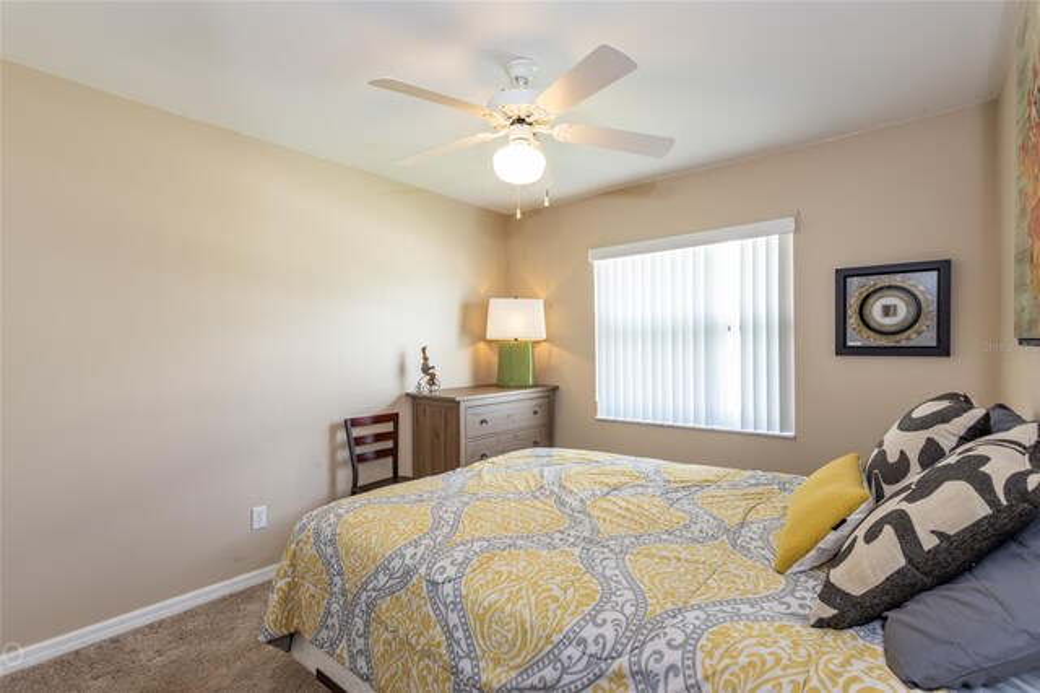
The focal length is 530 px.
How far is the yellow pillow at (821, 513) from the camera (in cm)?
138.5
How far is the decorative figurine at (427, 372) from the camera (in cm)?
375.8
